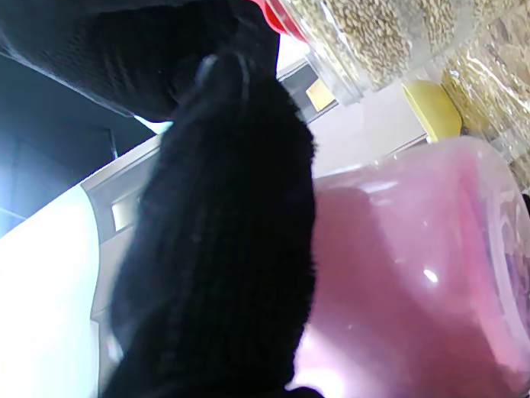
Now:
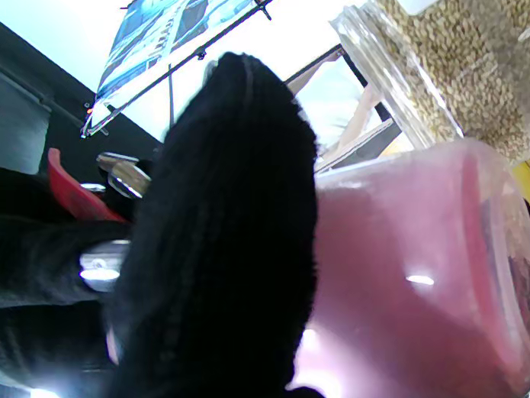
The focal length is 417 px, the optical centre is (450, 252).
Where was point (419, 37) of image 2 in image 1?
out of view
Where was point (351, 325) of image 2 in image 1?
moved
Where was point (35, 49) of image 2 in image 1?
out of view
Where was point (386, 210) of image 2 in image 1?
moved
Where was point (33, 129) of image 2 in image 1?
out of view
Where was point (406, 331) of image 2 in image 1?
moved
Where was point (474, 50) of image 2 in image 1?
out of view
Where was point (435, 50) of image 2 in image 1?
out of view
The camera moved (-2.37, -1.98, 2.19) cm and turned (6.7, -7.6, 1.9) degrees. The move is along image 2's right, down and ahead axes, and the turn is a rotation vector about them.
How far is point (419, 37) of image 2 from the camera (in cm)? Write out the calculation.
Same point in image 1: out of view, so can't triangulate
Estimated depth: about 12.1 cm
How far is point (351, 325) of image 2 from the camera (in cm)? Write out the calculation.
Same point in image 1: it moved, so can't triangulate
Estimated depth: about 9.1 cm
